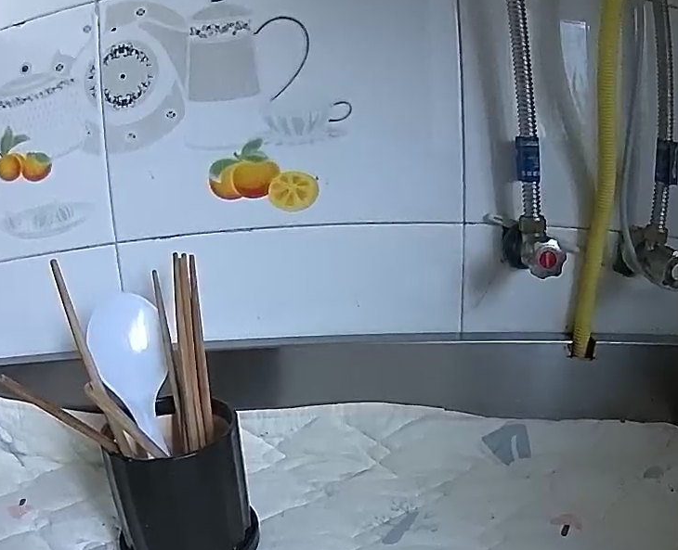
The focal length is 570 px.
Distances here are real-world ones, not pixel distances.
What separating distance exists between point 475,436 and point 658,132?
346mm

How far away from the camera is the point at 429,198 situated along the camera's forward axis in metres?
0.53

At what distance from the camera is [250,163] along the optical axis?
0.52 m

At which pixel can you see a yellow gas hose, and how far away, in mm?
(605, 95), 451 mm

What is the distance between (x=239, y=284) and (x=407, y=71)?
0.26m

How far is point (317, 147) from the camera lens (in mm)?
519

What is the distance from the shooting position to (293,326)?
0.56m

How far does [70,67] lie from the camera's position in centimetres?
49.7

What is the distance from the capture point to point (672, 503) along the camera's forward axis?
0.41m

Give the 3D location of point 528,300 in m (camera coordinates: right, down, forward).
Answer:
(0.188, 0.020, 0.548)

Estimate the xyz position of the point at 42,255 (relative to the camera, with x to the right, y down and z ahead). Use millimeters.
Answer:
(-303, -35, 537)

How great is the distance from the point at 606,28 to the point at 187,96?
1.223 ft

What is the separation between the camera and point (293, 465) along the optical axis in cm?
51.9

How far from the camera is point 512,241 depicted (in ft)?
1.72

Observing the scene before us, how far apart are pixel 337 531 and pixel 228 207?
1.012 feet
